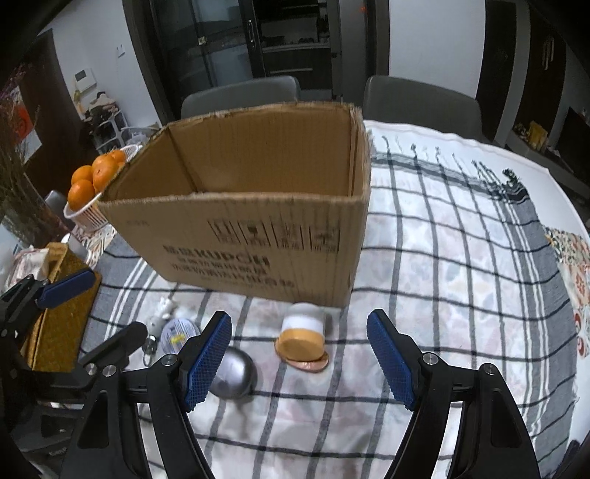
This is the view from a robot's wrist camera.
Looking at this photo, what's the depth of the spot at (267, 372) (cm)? 19.7 cm
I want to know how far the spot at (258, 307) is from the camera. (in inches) 9.3 in
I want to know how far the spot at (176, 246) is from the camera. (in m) 0.169 m
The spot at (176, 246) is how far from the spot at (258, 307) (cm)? 10.9 cm
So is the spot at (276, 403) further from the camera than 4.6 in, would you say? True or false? true
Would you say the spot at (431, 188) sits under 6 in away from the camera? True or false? false
